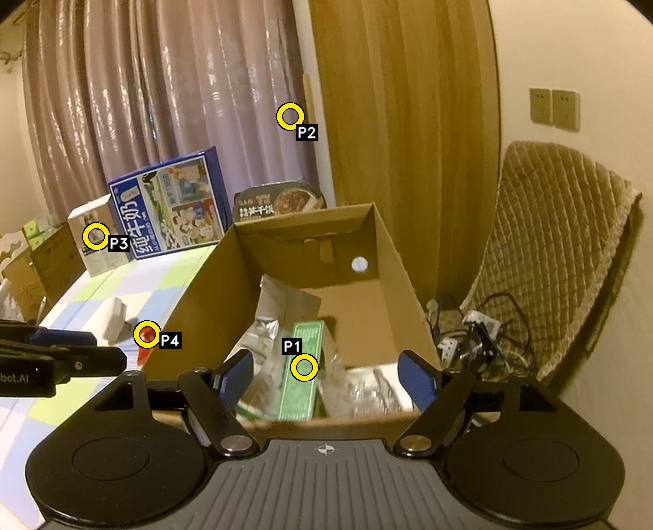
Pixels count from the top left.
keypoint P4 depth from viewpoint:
16.1 inches
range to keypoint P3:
24.7 inches
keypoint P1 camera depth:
10.3 inches
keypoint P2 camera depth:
52.8 inches
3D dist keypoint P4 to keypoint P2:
51.1 inches
